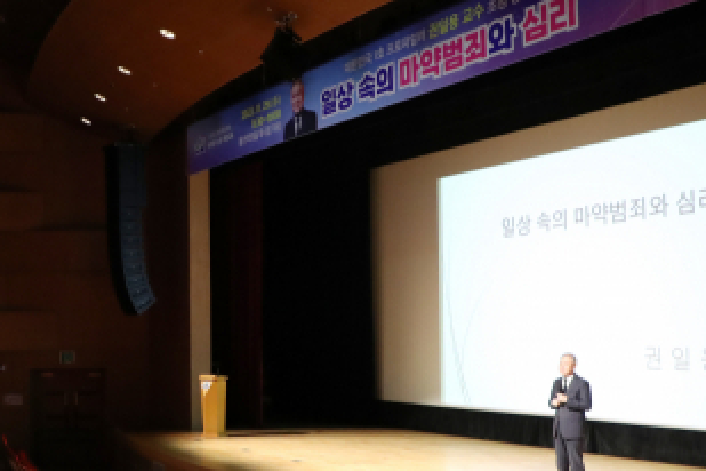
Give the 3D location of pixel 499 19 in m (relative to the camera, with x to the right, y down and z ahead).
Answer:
(0.94, -1.41, 6.59)

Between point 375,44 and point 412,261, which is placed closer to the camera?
point 375,44

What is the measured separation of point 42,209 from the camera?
43.1ft

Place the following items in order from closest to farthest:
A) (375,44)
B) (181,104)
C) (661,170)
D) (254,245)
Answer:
(375,44) → (661,170) → (181,104) → (254,245)

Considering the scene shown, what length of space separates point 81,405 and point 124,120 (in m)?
4.17

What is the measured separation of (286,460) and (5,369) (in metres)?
5.61

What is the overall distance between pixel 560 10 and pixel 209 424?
6912mm

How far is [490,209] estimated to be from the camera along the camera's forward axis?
1044 centimetres

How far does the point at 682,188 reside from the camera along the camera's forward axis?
28.2ft

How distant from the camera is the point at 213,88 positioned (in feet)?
31.7

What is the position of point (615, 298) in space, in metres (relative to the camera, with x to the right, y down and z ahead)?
(2.34, 0.59, 9.06)

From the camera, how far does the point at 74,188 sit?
1339 centimetres

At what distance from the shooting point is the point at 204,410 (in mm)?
11248

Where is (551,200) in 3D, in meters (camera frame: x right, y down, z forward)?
(1.90, -0.33, 9.74)

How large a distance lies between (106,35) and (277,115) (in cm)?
195

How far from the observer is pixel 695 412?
8.44m

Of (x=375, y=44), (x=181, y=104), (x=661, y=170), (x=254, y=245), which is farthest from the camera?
(x=254, y=245)

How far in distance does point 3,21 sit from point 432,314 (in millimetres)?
6359

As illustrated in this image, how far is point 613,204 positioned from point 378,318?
3.85 m

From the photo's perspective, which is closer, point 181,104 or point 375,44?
point 375,44

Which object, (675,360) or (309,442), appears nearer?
(675,360)

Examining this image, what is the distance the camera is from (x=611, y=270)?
29.9 ft

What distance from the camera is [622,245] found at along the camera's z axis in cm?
904
